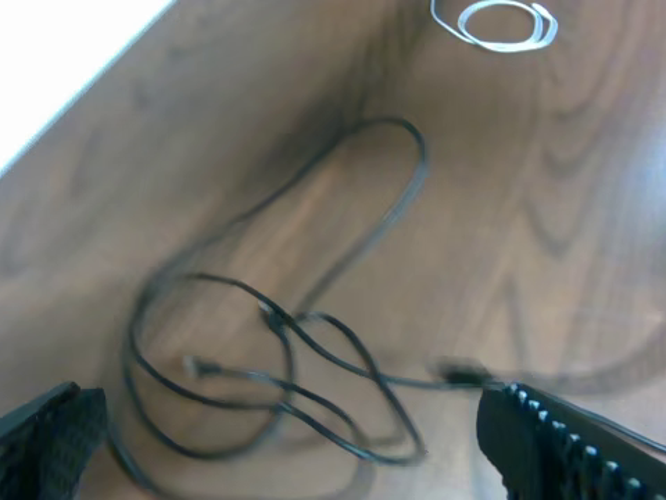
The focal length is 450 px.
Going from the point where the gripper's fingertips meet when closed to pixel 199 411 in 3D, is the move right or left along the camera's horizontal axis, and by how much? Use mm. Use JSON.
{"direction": "left", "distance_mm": 96}

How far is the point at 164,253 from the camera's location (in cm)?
41.7

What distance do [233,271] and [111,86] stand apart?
31.9 centimetres

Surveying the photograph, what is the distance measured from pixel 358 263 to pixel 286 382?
124mm

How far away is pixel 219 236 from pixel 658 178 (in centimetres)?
42.9

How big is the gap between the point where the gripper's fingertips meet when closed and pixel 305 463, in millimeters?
261

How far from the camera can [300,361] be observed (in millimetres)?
365

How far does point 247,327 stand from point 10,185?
32.0cm

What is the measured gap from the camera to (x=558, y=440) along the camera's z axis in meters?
0.076

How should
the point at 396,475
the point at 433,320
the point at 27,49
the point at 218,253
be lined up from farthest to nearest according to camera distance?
the point at 27,49
the point at 218,253
the point at 433,320
the point at 396,475

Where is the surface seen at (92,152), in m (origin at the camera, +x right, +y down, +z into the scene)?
(-0.271, -0.110, 0.484)

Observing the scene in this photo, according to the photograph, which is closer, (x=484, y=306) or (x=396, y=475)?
(x=396, y=475)

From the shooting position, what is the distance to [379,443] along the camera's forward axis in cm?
33.4

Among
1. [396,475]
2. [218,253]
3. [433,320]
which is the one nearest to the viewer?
[396,475]

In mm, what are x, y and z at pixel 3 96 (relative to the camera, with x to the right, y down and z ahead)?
(-351, -164, 448)

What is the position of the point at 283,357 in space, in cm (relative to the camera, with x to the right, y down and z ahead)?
(-4.1, 8.8, 36.6)

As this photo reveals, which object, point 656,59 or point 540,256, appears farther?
point 656,59

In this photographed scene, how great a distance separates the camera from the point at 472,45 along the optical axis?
22.49 inches

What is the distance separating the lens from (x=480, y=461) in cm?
32.9

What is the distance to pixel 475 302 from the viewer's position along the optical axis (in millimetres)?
393

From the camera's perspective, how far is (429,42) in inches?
22.67

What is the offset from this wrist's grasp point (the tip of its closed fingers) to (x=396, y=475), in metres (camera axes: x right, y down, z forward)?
(0.053, 0.126, 0.228)

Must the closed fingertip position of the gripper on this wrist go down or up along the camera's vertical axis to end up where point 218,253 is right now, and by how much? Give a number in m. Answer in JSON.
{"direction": "up", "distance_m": 0.031}

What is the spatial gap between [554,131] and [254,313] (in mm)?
367

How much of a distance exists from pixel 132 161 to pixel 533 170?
0.419 m

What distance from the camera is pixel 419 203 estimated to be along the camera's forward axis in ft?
1.465
